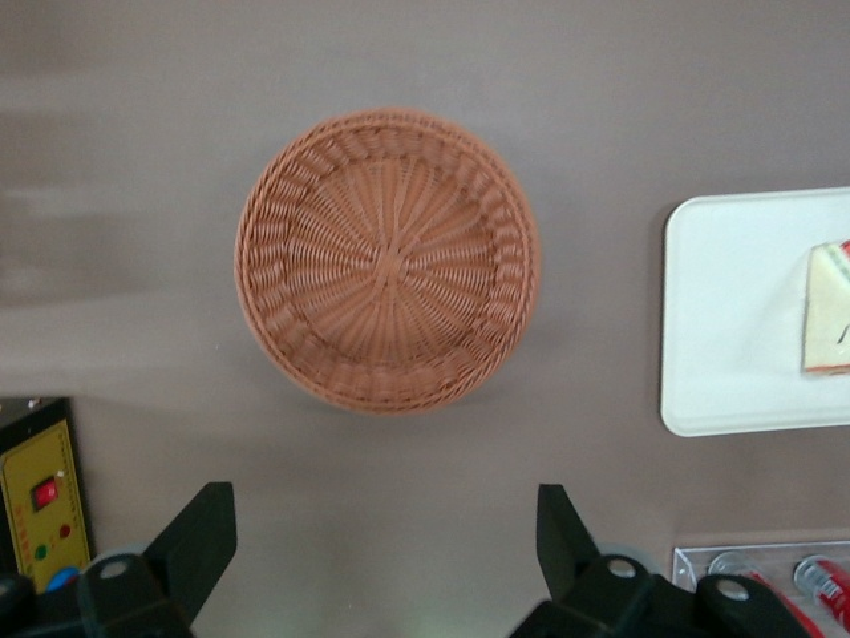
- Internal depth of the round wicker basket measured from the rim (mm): 46 mm
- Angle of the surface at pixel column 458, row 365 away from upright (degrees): 34 degrees
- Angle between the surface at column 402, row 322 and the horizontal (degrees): 2 degrees
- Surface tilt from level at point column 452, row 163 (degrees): 61 degrees
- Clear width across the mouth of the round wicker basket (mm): 274 mm
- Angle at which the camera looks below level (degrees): 80 degrees
